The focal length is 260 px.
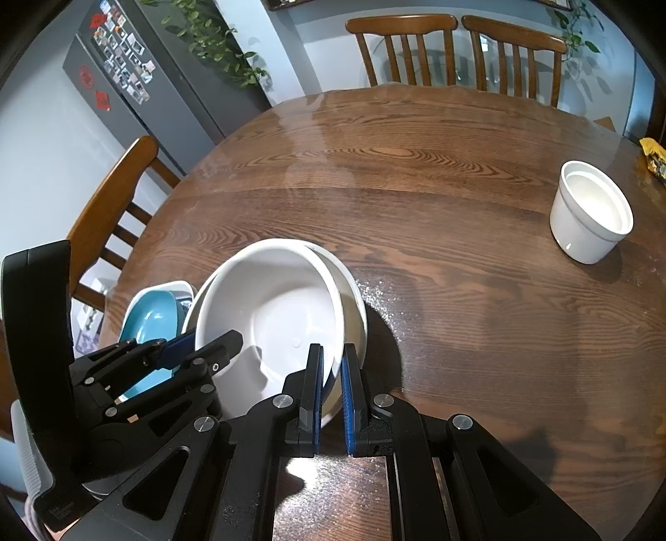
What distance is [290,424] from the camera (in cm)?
7.2

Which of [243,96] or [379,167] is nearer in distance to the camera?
[379,167]

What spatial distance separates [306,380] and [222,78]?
128.8 centimetres

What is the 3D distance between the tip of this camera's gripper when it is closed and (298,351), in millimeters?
46

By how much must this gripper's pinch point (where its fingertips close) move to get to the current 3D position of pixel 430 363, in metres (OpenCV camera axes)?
(0.066, 0.017, 0.029)

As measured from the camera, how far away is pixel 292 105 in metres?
0.445

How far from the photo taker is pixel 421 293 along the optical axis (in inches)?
7.20

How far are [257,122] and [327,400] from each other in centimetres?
54.3

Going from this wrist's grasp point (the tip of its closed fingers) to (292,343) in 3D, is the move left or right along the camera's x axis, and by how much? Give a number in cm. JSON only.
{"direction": "left", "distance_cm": 2.7}

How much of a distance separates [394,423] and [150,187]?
1.877m

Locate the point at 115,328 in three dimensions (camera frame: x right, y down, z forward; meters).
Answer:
(-0.332, 0.068, 0.288)

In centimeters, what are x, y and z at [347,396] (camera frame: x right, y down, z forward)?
(0.6, 4.0, 8.5)

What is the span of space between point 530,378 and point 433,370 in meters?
0.074

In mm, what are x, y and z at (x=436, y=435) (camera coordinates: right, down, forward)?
(33, 47, 65)

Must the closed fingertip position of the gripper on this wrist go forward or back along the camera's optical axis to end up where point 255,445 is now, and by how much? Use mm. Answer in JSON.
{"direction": "back", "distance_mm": 73}

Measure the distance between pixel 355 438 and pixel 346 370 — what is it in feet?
0.117

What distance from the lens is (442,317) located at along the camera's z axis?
0.557 ft

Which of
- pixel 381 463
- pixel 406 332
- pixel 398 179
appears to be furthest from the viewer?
pixel 398 179

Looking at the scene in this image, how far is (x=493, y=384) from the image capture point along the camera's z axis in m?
0.136

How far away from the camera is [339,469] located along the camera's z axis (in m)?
0.140

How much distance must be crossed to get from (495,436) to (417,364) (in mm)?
78

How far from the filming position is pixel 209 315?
0.164 meters

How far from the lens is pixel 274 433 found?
6.4 cm

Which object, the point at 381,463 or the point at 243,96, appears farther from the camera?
the point at 243,96

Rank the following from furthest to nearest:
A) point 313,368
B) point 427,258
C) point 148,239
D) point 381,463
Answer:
point 148,239
point 427,258
point 381,463
point 313,368

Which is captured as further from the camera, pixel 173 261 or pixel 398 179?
pixel 173 261

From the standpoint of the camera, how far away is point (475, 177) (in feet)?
0.715
